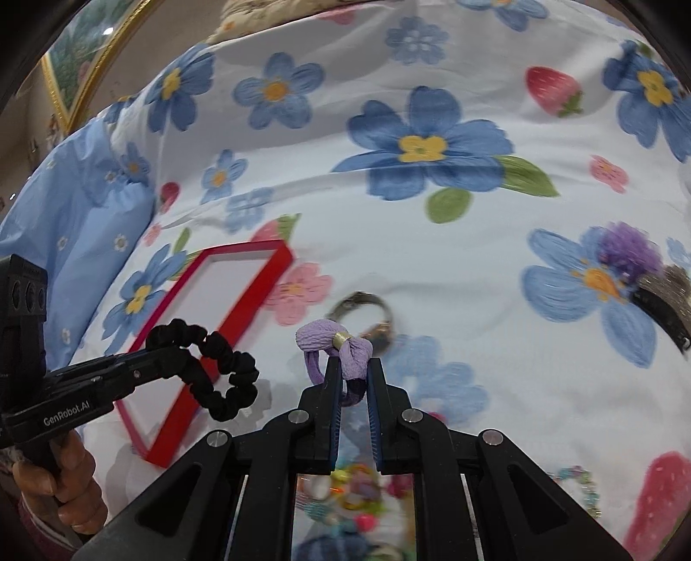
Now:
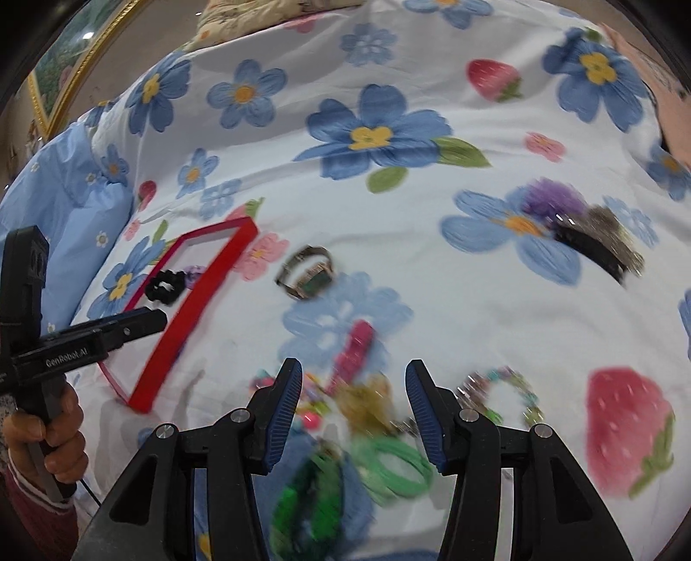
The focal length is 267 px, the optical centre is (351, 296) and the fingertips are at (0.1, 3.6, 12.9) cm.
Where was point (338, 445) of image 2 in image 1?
[395, 548]
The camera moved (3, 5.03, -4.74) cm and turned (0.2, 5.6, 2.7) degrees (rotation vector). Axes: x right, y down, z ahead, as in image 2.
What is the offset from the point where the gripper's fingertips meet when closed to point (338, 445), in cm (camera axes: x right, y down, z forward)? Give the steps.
Match in image 1: (395, 548)
Lens distortion: too large to triangulate
Depth ≈ 14.9 cm
Right of the camera ≈ -0.8 cm
Down from the camera ≈ 9.4 cm
Offset = (right, down, depth) − fingertips = (-0.8, 9.4, 14.9) − (0.1, 3.6, 12.9) = (-0.9, 5.8, 2.0) cm
Between the fingers? no
